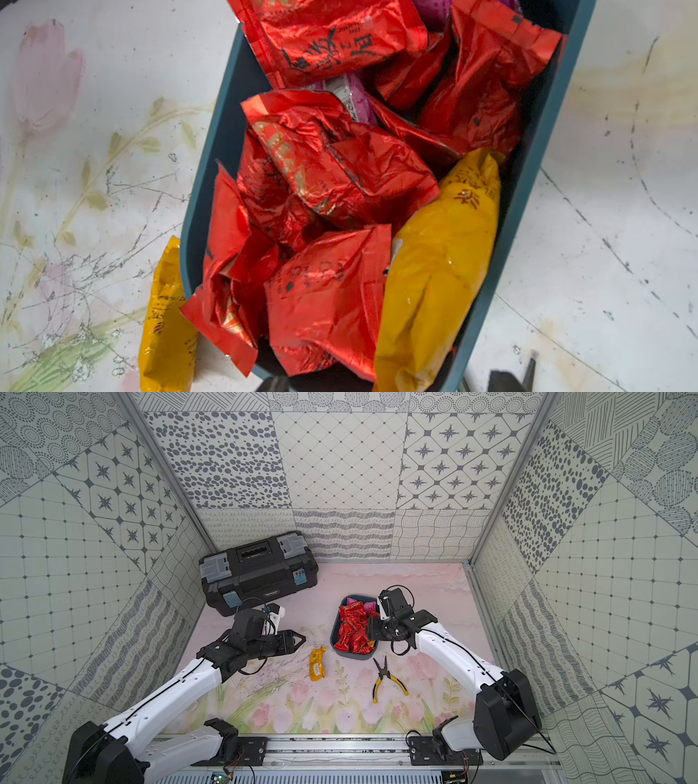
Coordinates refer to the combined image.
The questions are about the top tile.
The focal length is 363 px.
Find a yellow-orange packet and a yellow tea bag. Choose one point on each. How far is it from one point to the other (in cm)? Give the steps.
Yellow-orange packet: at (437, 273), depth ≈ 12.5 cm
Yellow tea bag: at (164, 331), depth ≈ 23.1 cm
Difference in the image plane ≈ 16.9 cm
Depth difference = 23.1 - 12.5 = 10.6 cm
Straight-line distance = √(difference in the image plane² + depth difference²) = √(16.9² + 10.6²) = 19.9 cm
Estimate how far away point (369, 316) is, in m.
0.132
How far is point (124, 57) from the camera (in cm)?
32.4
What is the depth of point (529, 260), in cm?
20.7
